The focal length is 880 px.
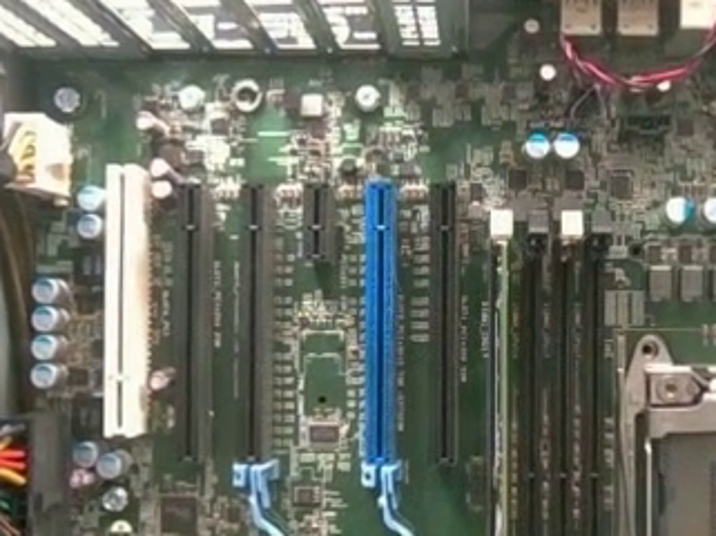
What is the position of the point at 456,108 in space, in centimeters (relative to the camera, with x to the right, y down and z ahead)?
(3.3, -5.3, 29.5)

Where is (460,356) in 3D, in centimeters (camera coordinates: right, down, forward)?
(3.4, 2.9, 28.8)

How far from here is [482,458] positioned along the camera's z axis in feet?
0.935

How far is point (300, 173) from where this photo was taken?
300mm

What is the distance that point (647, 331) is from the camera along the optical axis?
28.1 cm

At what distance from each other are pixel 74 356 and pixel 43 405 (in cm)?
2.0

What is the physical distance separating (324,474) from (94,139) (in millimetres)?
136

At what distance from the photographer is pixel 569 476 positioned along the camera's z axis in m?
0.278

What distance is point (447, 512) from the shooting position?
0.285 meters

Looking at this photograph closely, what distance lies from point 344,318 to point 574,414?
3.24 inches

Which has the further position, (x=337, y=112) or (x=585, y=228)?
(x=337, y=112)

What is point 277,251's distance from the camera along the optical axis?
0.982ft

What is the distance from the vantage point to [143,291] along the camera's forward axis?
0.299m

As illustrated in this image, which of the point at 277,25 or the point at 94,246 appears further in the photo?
the point at 94,246

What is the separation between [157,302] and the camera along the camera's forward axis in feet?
0.996

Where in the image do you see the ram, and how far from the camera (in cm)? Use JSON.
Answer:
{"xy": [500, 441], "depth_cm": 27.7}
